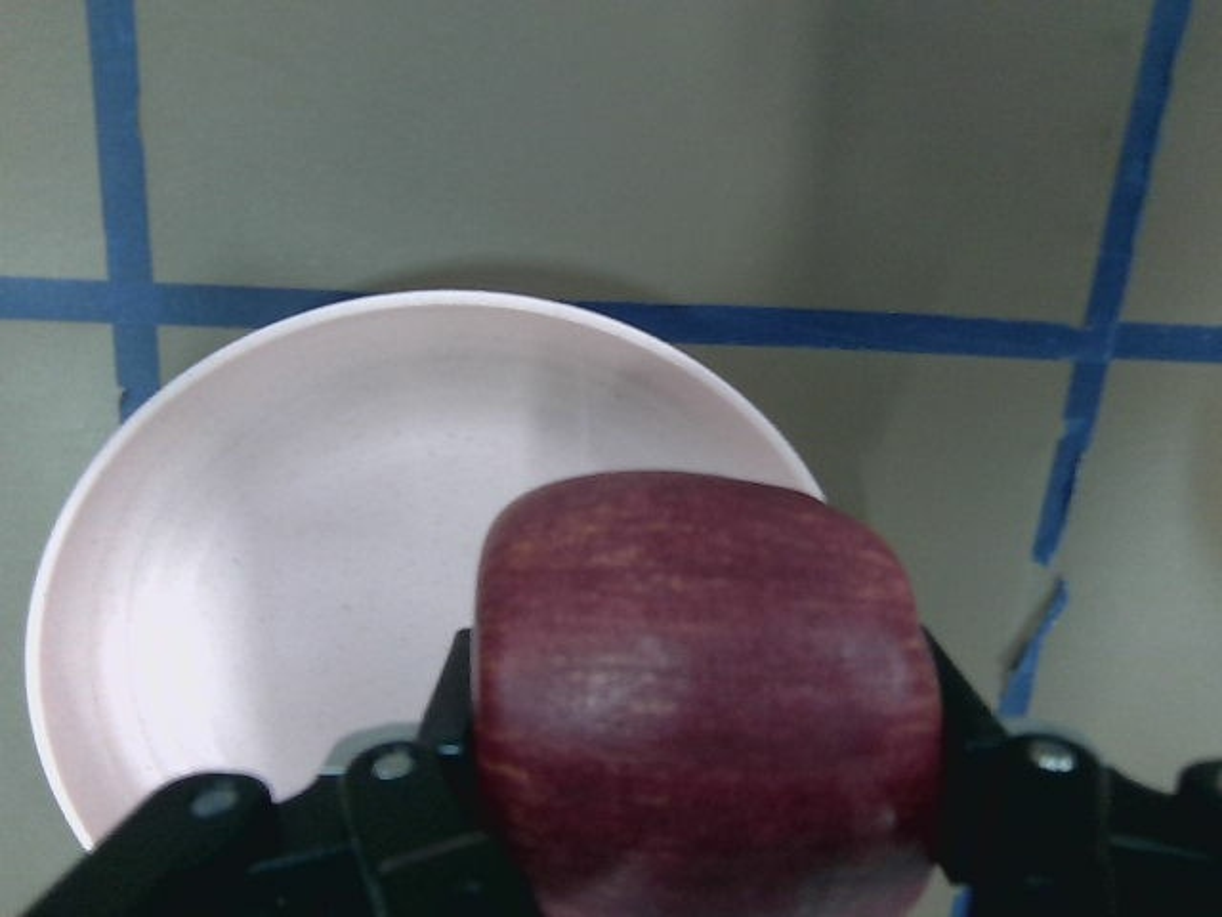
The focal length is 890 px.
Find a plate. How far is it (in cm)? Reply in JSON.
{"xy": [268, 554], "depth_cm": 21.9}
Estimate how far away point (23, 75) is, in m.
0.190
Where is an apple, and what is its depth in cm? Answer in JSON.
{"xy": [707, 688], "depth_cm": 12.1}
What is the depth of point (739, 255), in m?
0.216
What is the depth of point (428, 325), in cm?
19.2
